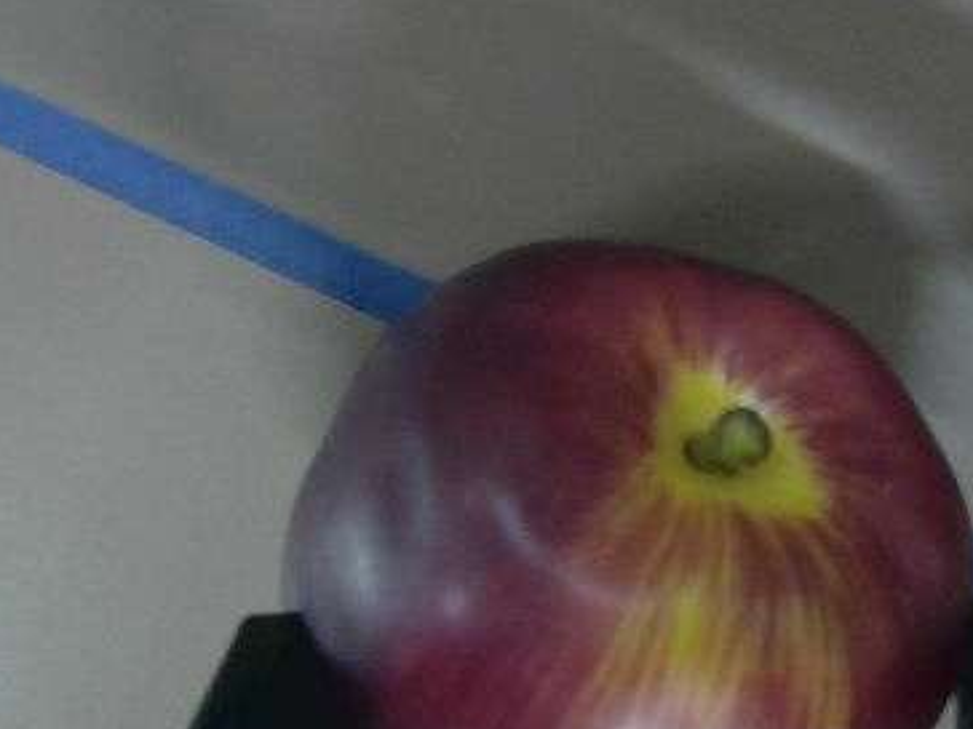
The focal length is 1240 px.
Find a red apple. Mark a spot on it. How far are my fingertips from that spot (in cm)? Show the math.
Where the fingertips would meet: at (626, 647), depth ≈ 16.0 cm
Red apple: at (632, 548), depth ≈ 11.2 cm
Ahead = object depth - fingertip depth = 11.2 - 16.0 = -4.8 cm
Right of the fingertips ≈ -0.3 cm
Down from the fingertips ≈ -2.6 cm
Distance = √(ahead² + right² + down²) = √((-4.8)² + (-0.3)² + (-2.6)²) = 5.5 cm
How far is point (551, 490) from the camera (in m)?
0.11
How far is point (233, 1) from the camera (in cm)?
15.9
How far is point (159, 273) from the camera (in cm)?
18.1
